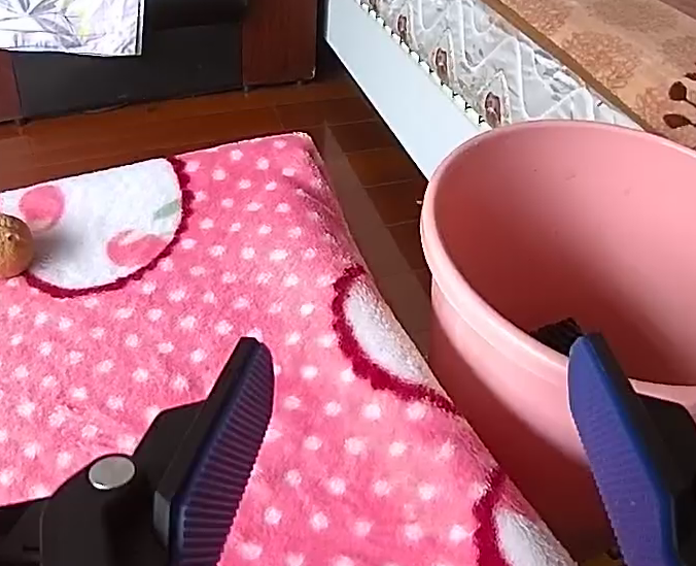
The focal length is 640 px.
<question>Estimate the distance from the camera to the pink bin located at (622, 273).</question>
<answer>0.428 m</answer>
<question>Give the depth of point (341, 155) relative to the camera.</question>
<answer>1.296 m</answer>
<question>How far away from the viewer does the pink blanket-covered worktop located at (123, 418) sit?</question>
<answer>0.257 m</answer>
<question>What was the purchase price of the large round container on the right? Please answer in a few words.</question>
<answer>The photo cannot tell.</answer>
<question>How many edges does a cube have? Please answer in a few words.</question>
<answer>Twelve edges.</answer>
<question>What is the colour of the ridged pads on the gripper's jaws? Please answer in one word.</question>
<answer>Blue</answer>
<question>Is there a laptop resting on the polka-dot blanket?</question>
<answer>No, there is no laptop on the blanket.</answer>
